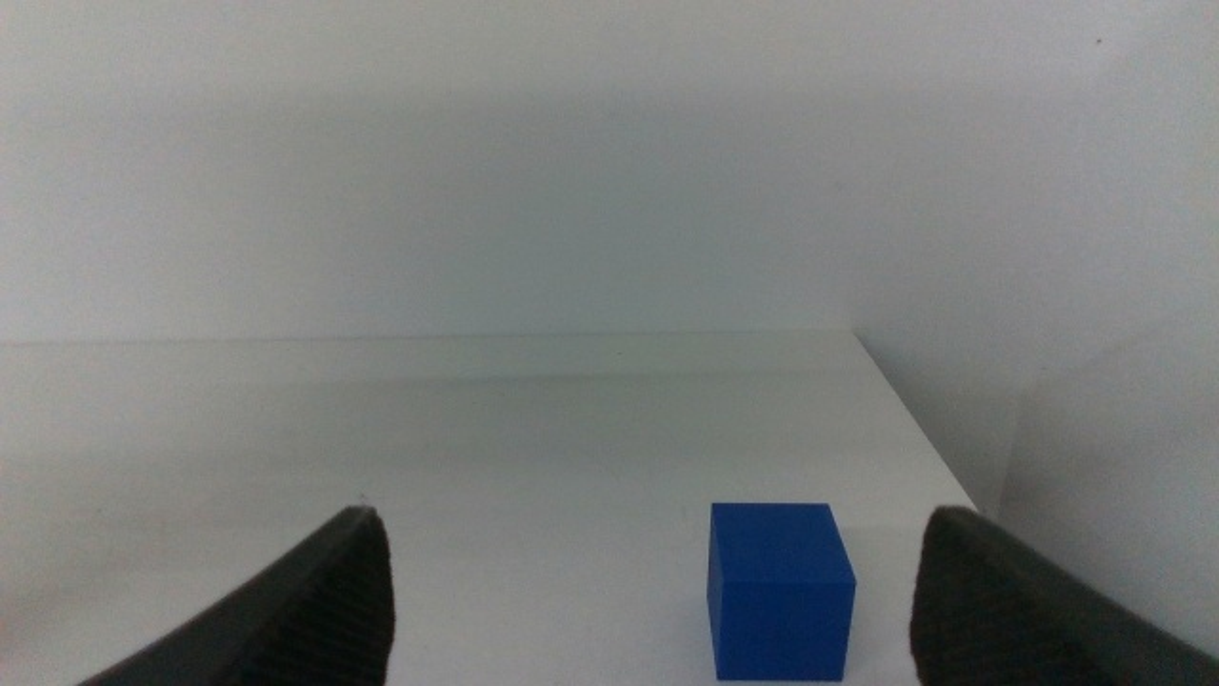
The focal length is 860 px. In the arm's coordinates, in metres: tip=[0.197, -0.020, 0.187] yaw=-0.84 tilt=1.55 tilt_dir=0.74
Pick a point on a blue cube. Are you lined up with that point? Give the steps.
Blue cube: pixel (781, 591)
Where the gripper would land if lowered straight down: below the image
Error right in the image: about 0.056 m
Error up in the image: about 0.161 m
Image right, in the arm's axes = (cos(yaw), sin(yaw)) = (cos(-0.84), sin(-0.84)) = (0.667, -0.745)
Image up, in the arm's axes = (-sin(yaw), cos(yaw)) = (0.745, 0.667)
Move = error right * image right + error up * image up = 0.056 * (0.667, -0.745) + 0.161 * (0.745, 0.667) = (0.157, 0.066) m
New position = tip + move = (0.197, -0.020) + (0.157, 0.066) = (0.354, 0.046) m
Length of the move = sqrt(0.157^2 + 0.066^2) = 0.170 m
Lined up (within 0.02 m)? 0.170 >= 0.02, so no
